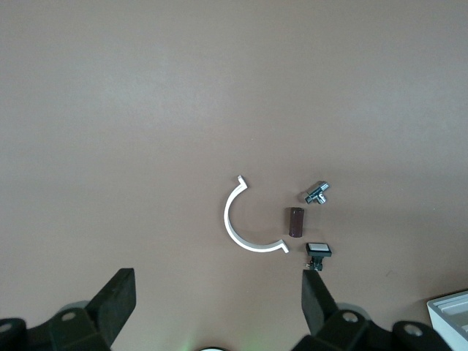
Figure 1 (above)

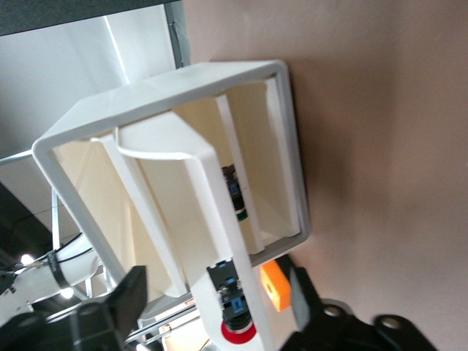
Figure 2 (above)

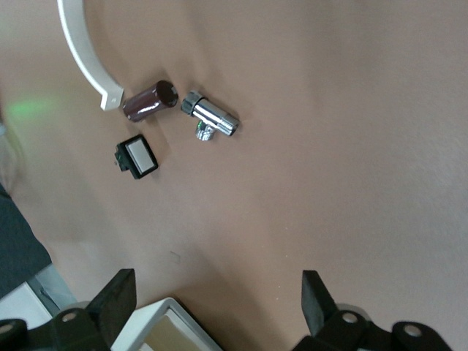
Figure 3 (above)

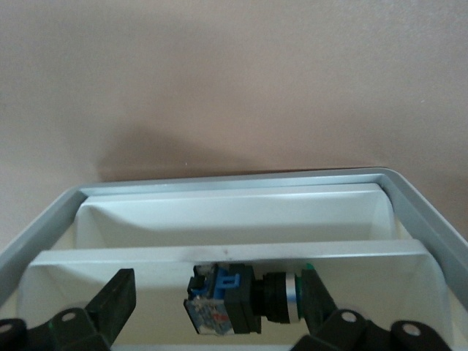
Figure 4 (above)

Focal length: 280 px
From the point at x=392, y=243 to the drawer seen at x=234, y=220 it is 0.123 m.
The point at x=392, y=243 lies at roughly 0.167 m from the camera.
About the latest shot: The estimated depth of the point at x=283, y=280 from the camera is 0.164 m.
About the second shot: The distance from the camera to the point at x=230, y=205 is 0.197 m.
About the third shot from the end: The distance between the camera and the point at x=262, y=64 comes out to 0.341 m.
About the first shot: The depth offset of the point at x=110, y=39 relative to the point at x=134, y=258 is -0.090 m.
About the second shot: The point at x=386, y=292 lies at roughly 0.325 m from the camera.
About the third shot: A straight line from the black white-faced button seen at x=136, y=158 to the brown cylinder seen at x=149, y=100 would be 0.090 m long.
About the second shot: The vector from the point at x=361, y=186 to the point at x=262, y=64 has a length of 0.183 m.
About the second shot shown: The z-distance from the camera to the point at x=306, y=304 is 0.117 m.
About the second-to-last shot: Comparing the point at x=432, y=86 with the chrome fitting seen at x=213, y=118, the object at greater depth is the chrome fitting seen at x=213, y=118.
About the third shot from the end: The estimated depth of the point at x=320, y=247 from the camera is 0.441 m.
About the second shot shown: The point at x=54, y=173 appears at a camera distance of 0.283 m.
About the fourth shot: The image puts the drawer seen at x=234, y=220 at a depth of 0.245 m.
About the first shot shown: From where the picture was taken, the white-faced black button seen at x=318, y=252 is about 0.615 m away.
